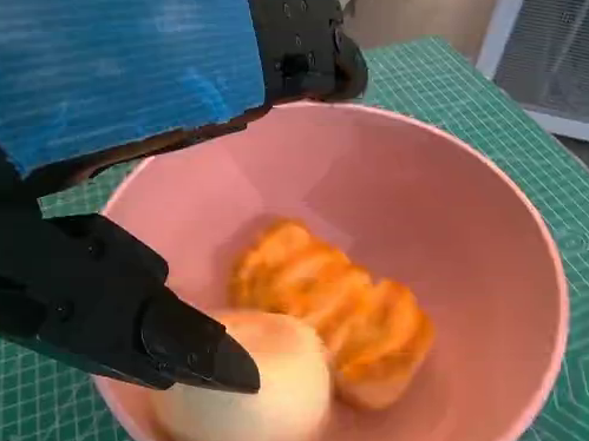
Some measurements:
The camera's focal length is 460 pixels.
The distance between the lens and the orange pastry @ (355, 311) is 21.4 centimetres.
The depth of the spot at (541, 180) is 37.3 centimetres.
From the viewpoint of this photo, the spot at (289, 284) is 22.1 centimetres away.
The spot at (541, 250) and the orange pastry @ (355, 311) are 8.4 centimetres apart.
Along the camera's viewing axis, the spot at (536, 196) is 36.1 centimetres out.
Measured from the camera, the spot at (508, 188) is 22.1 centimetres away.
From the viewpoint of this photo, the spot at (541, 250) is 20.1 centimetres away.
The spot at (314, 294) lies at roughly 21.8 centimetres from the camera.
